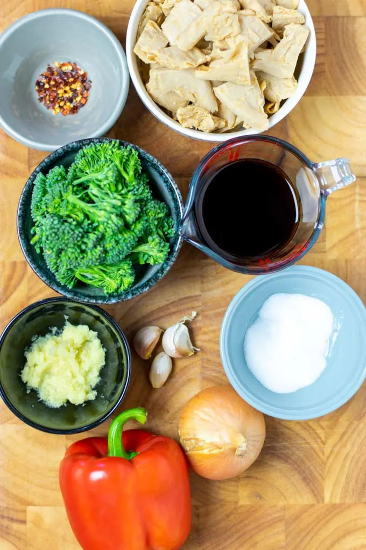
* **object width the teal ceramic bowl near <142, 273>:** 0.13 meters
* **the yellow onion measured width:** 0.07 meters
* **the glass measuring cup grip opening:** 0.11 meters
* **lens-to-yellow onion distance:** 0.74 meters
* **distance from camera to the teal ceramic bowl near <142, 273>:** 0.72 meters
